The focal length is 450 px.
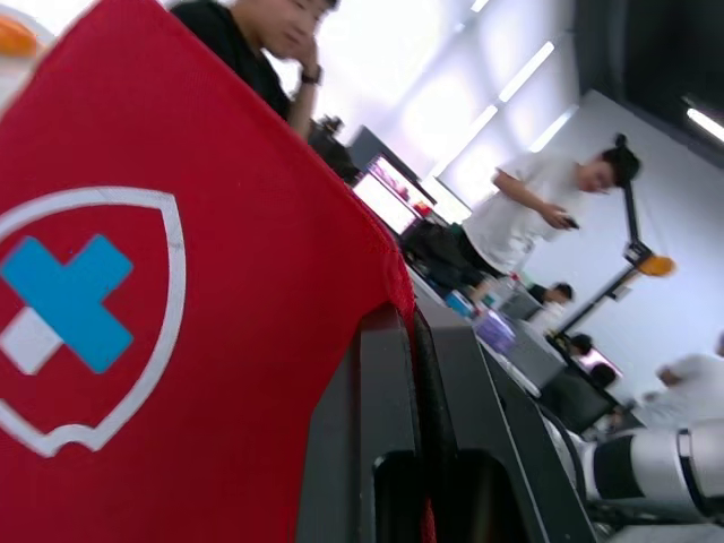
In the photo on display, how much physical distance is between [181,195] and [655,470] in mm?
380

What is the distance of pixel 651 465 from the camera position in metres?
0.336

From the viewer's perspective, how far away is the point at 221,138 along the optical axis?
124 millimetres

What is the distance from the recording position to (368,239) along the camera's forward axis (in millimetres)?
106

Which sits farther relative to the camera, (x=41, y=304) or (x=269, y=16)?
(x=269, y=16)

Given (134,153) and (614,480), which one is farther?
(614,480)

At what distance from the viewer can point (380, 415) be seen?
62 mm

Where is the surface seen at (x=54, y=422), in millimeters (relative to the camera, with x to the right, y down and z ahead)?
(-92, 43, 130)

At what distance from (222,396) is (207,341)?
0.050 ft

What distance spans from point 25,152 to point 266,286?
0.093 meters

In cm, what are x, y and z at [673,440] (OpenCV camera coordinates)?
(23.4, 12.6, 33.5)

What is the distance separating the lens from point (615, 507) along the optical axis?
35.1 centimetres

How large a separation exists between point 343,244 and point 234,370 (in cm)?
4.5

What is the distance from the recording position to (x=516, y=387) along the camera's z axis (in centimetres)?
7.0

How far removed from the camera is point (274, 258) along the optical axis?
118 mm

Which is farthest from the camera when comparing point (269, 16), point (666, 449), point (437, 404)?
point (269, 16)

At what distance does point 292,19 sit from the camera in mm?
986

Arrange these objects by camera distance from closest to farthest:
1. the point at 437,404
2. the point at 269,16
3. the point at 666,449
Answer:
the point at 437,404 → the point at 666,449 → the point at 269,16

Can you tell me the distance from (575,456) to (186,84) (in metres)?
0.410

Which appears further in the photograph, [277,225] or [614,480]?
[614,480]

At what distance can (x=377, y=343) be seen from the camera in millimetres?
74

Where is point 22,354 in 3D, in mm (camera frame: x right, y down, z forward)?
(-105, 24, 134)
